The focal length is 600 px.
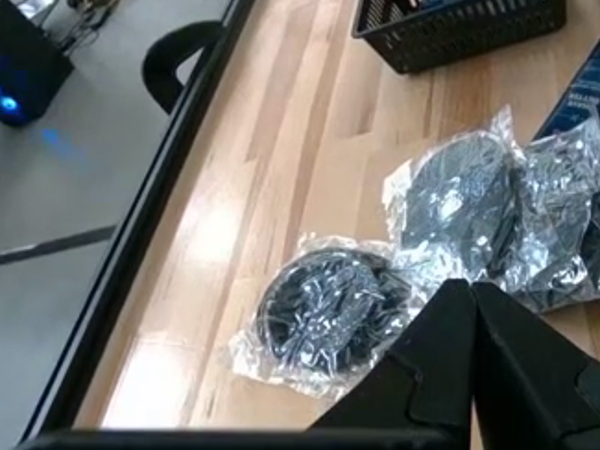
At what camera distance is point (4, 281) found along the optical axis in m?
2.559

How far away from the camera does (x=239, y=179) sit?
0.486 meters

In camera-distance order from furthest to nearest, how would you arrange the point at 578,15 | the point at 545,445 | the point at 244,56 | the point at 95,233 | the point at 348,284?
the point at 95,233 > the point at 244,56 > the point at 578,15 > the point at 348,284 > the point at 545,445

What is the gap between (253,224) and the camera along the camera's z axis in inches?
17.35

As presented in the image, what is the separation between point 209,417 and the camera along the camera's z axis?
0.350 metres

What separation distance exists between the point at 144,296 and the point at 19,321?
2.059 m

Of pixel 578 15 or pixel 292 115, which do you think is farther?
pixel 292 115

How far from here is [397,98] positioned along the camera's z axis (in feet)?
1.452

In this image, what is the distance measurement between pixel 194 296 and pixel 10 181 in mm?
3058

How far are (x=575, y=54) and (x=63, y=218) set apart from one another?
254.3cm

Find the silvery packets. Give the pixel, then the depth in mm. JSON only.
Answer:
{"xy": [449, 229], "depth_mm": 310}

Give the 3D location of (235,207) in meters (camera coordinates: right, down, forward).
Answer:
(-0.046, -0.013, 0.465)

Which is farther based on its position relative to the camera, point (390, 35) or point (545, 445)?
point (390, 35)

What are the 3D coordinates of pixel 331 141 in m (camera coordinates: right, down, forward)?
(0.025, -0.063, 0.453)

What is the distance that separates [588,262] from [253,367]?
0.194m

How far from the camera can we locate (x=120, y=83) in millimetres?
3306

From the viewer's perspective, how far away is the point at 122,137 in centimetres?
287.8

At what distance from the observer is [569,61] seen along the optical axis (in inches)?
14.51
